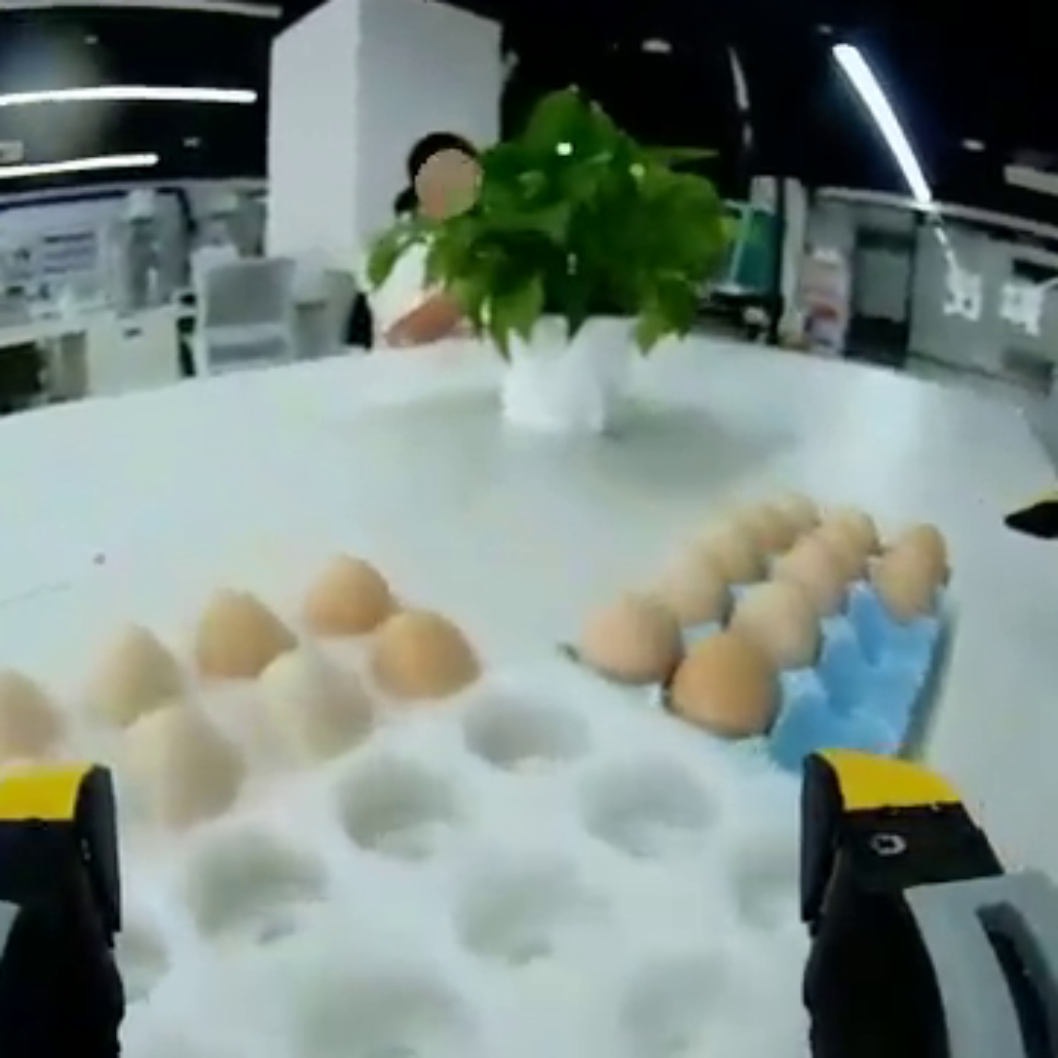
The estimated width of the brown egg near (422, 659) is 1.5 inches.
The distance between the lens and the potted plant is 20.1 inches.
